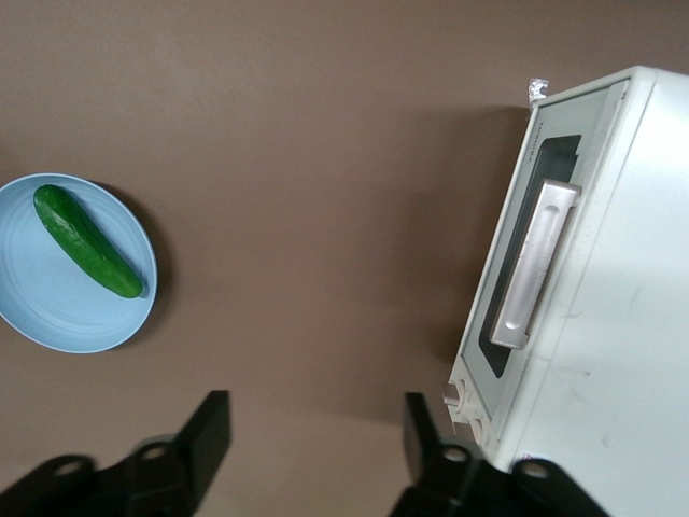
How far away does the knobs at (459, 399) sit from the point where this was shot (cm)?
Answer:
44.8 centimetres
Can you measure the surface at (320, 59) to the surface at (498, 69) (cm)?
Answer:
19.8 centimetres
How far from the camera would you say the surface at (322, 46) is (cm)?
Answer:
45.6 centimetres
